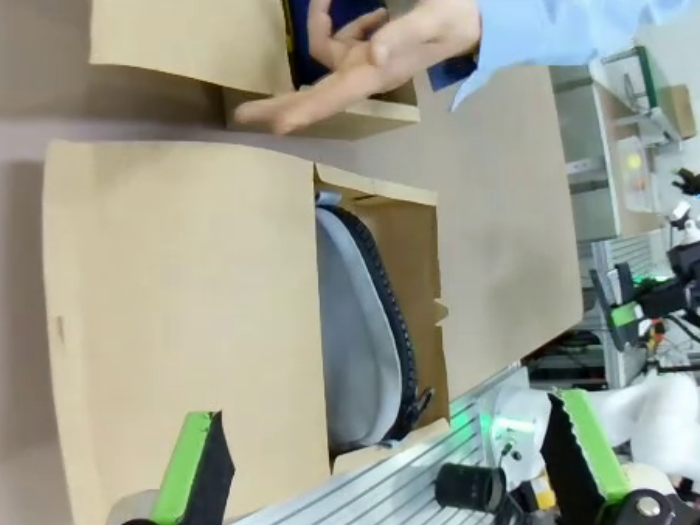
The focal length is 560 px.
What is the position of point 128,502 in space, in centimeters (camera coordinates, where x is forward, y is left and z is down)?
(29.1, 13.0, 13.9)

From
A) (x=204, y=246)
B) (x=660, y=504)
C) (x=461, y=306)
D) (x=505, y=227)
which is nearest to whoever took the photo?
(x=660, y=504)

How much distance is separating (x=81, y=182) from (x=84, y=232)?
3.1 cm

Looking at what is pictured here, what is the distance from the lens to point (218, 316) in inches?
13.95

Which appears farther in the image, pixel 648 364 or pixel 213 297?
pixel 648 364

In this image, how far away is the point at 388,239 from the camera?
0.598m

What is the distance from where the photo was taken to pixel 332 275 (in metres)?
0.460

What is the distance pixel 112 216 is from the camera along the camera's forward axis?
12.38 inches

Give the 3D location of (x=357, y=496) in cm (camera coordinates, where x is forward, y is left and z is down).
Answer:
(76.5, -1.0, 33.6)

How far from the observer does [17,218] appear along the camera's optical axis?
32.9cm

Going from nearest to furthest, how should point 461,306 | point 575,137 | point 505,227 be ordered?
point 461,306 → point 505,227 → point 575,137

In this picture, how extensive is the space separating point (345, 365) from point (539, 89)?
870 millimetres

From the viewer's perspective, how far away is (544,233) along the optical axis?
1008mm

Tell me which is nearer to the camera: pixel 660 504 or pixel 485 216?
pixel 660 504

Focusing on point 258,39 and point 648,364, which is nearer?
point 258,39

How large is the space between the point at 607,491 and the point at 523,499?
111.4cm

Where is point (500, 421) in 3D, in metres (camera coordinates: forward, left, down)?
(1.043, -0.294, 0.310)

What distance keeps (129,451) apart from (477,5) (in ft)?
1.362

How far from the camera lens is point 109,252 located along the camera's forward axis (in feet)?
1.015

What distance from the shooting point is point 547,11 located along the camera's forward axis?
1.527 feet

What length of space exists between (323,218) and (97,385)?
228 mm

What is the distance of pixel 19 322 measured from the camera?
1.066 ft

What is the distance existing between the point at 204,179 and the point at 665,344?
101.59 inches
